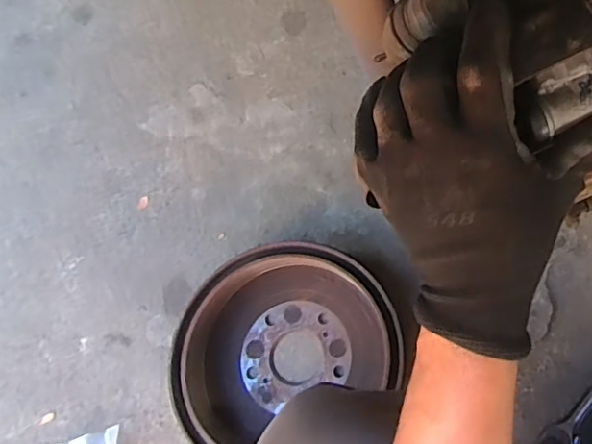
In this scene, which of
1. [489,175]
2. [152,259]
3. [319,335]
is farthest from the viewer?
[152,259]

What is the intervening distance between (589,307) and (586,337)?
4.0cm

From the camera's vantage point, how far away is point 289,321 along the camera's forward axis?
74.5cm

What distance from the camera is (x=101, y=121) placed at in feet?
2.865

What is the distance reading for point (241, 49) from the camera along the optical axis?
84.9cm

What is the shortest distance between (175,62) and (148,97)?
0.213 ft

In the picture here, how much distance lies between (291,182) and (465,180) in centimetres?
52.7

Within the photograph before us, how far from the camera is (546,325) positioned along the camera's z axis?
2.237ft

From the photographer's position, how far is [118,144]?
2.819ft

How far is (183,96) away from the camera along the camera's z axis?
33.55 inches

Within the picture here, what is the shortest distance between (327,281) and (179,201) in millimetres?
244

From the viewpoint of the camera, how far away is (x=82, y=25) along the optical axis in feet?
2.994

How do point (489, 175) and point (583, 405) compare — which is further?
point (583, 405)

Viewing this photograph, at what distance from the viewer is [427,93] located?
265mm

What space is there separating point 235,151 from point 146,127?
5.55 inches

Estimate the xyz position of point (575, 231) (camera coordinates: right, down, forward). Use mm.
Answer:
(376, 14, 695)

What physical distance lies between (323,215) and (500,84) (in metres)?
0.530

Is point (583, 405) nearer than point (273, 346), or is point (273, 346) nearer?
point (583, 405)

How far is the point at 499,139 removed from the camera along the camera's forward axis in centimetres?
25.3

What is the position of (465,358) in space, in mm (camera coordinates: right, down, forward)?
(90, 72, 287)

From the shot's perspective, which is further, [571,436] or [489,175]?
[571,436]

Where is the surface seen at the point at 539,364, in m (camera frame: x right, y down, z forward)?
(0.311, 0.183, 0.677)

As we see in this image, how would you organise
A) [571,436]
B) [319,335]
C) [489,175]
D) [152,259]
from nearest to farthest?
[489,175] < [571,436] < [319,335] < [152,259]
